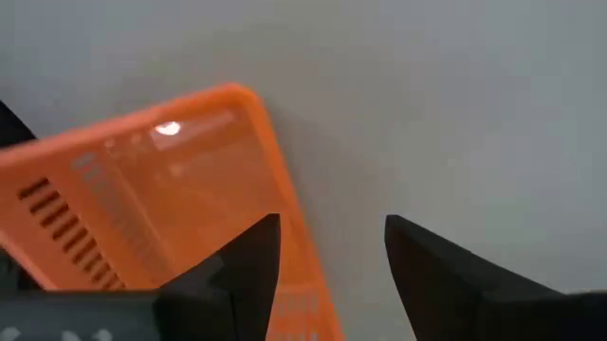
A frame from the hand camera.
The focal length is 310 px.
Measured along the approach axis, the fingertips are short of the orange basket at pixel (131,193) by 7.4 centimeters.
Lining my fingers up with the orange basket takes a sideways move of 11.7 centimeters left.
